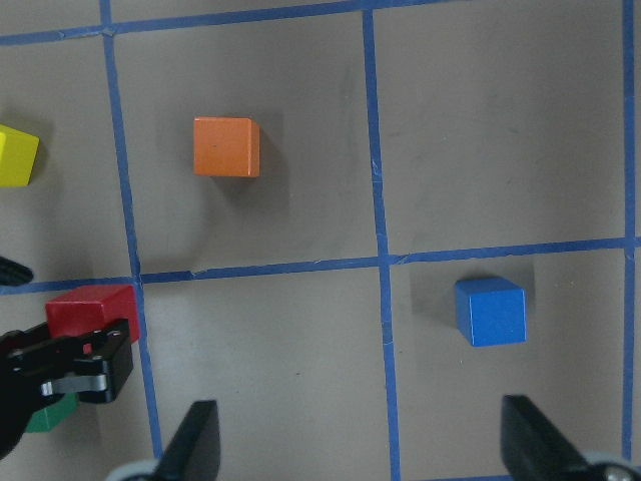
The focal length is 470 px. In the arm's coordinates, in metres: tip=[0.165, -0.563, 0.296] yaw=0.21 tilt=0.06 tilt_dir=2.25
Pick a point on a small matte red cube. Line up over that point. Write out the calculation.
Small matte red cube: at (90, 308)
Going straight down, the gripper lands at: (343, 280)
Offset right in the image ≈ -0.192 m
Offset up in the image ≈ -0.001 m
Image right, in the arm's axes = (cos(yaw), sin(yaw)) = (cos(0.21), sin(0.21)) = (0.978, 0.208)
Image up, in the arm's axes = (-sin(yaw), cos(yaw)) = (-0.208, 0.978)
Move = offset right × image right + offset up × image up = -0.192 × (0.978, 0.208) + (-0.001) × (-0.208, 0.978) = (-0.188, -0.041) m
Target = tip + move = (0.165, -0.563) + (-0.188, -0.041) = (-0.023, -0.604) m
Distance to move = √((-0.188)² + (-0.041)²) = 0.192 m
Lined up before the move (within 0.02 m)? 0.192 ≥ 0.02, so no
